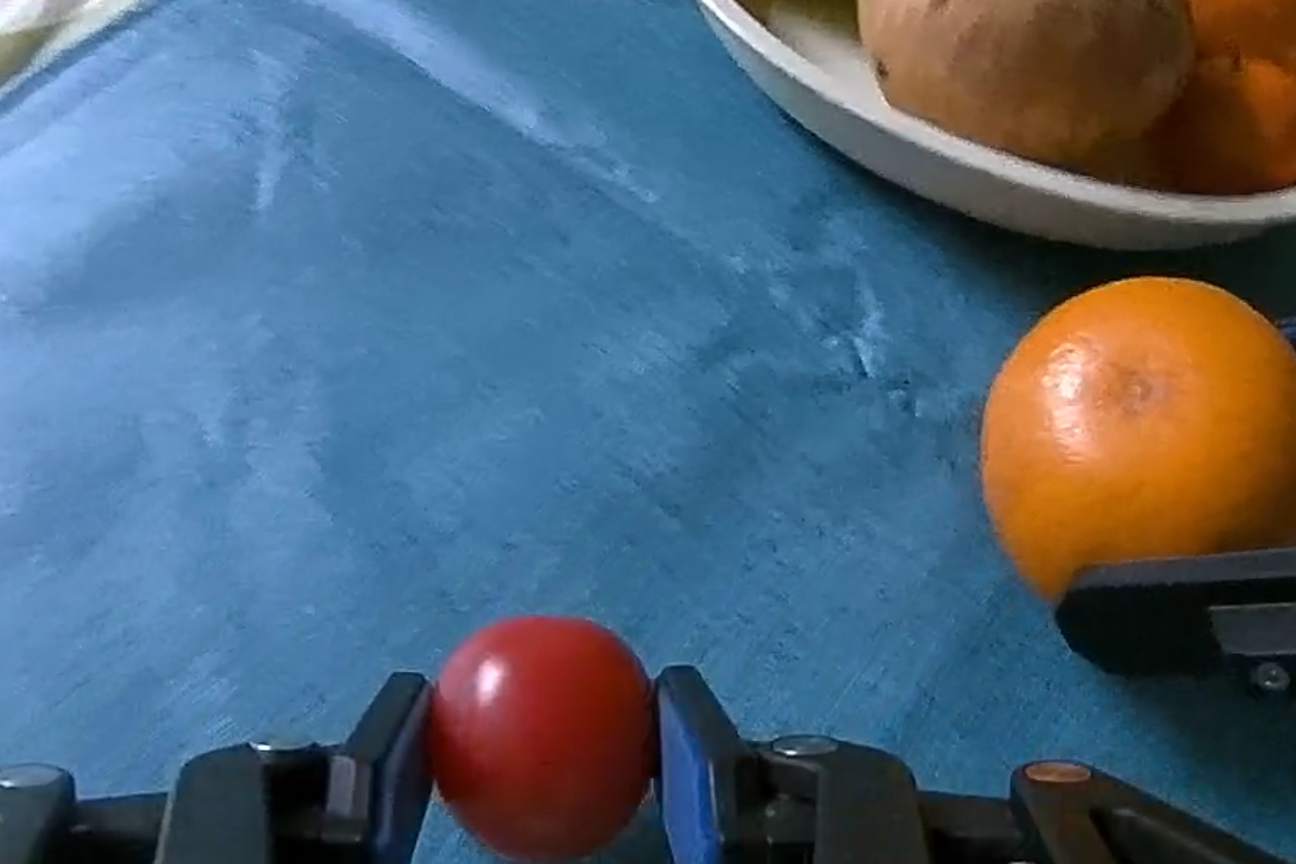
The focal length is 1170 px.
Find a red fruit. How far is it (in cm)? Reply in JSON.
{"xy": [545, 746], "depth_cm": 13.9}
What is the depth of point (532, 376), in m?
0.219
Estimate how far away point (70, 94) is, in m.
0.266
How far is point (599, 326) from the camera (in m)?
0.225
